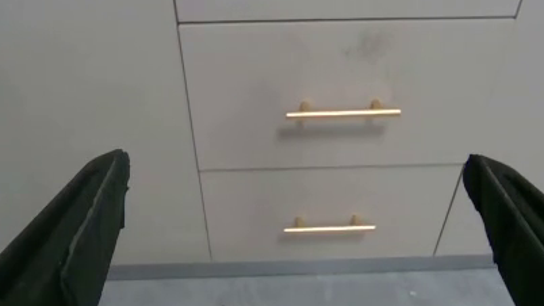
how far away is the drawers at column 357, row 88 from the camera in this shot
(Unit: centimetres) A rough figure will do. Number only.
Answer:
60
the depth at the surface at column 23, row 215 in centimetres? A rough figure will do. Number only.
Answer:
74
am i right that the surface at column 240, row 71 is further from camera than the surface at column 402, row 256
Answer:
nope
